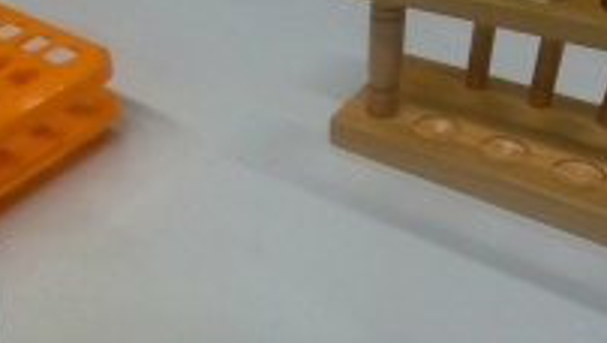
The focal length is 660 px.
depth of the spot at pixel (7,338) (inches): 9
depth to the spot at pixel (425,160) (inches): 11
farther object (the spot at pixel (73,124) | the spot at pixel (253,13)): spot at pixel (253,13)
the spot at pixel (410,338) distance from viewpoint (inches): 9
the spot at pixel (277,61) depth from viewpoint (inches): 15
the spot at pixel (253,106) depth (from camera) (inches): 13
